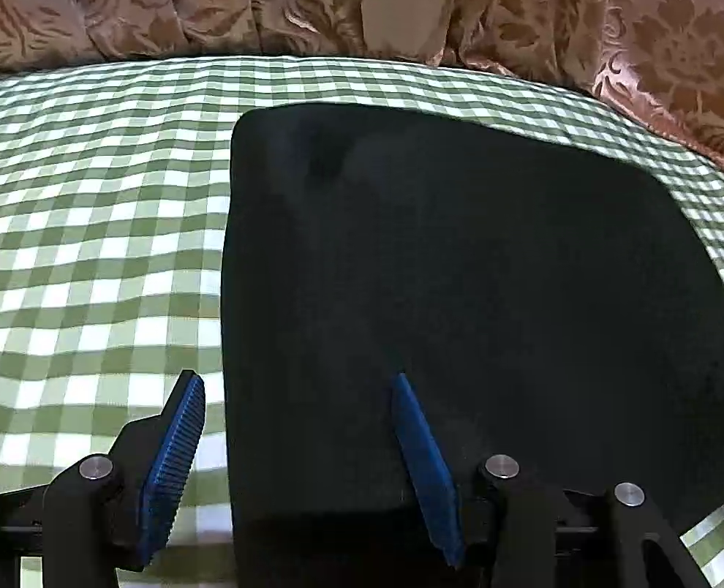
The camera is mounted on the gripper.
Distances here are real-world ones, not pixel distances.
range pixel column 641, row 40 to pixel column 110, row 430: 25.9 inches.
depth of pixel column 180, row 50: 15.8 inches.
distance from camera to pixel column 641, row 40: 16.9 inches.
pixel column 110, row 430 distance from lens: 6.0 inches.
